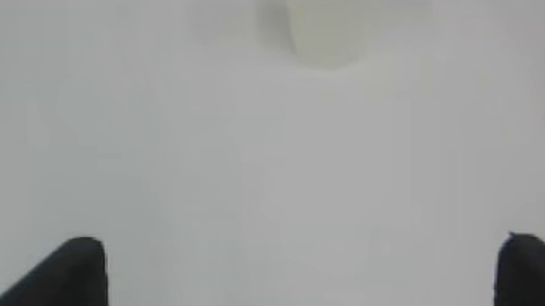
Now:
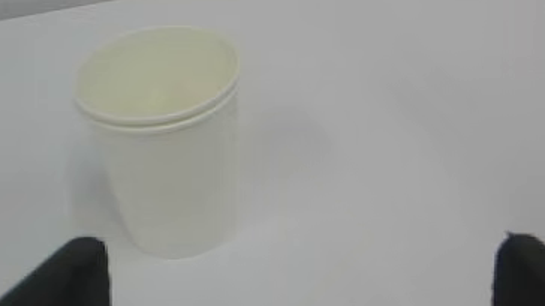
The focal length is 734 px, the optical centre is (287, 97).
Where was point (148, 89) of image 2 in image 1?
out of view
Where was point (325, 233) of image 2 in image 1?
[417, 68]
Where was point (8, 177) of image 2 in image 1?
out of view
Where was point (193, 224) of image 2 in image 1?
[335, 49]
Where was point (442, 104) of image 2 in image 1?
out of view
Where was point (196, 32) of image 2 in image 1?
out of view
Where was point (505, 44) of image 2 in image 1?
out of view
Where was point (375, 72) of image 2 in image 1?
out of view
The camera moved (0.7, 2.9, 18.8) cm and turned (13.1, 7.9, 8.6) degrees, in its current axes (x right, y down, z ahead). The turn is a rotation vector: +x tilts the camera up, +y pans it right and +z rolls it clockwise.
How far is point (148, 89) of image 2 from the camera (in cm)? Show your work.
Match in image 1: out of view, so can't triangulate
Depth ≈ 34.5 cm
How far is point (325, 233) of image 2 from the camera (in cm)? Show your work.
Match in image 1: (417, 68)
Lens distortion: small
With the camera's turn undone = (417, 68) rotated by (-13.1, -7.9, -8.6) degrees = (322, 225)
Parallax in y = 225 - 233 = -8 px, too small to triangulate
Depth ≈ 34.8 cm
